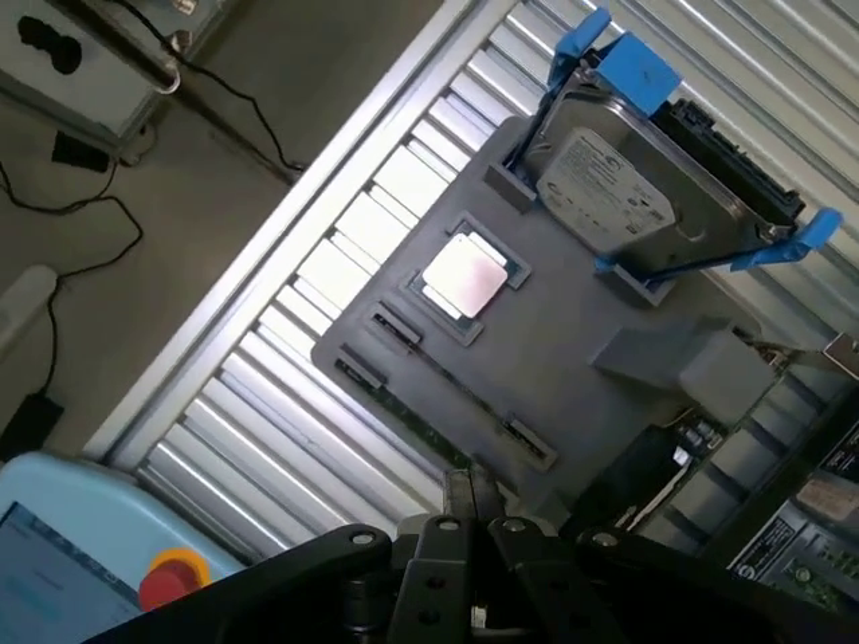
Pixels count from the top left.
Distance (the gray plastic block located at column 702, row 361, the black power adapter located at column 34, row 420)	147 centimeters.
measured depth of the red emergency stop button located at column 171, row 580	29 centimeters.
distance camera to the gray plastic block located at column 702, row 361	20 centimeters.
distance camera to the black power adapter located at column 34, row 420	123 centimeters.
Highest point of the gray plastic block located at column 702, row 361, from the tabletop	15 centimeters.
